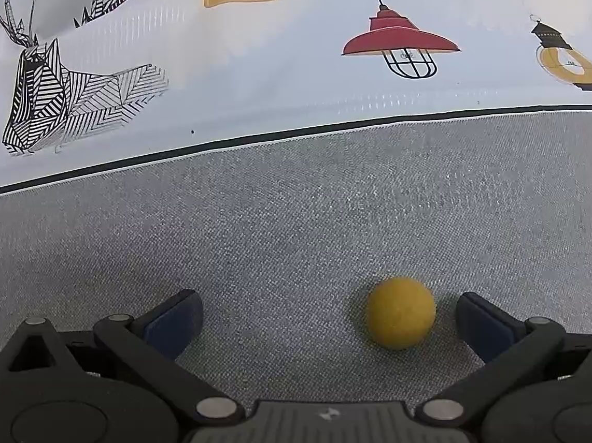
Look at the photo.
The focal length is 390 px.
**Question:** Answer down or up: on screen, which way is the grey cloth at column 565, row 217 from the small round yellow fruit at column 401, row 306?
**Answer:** up

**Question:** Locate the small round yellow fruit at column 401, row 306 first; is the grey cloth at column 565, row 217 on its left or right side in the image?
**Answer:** right

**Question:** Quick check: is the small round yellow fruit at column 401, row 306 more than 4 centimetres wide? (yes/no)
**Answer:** no

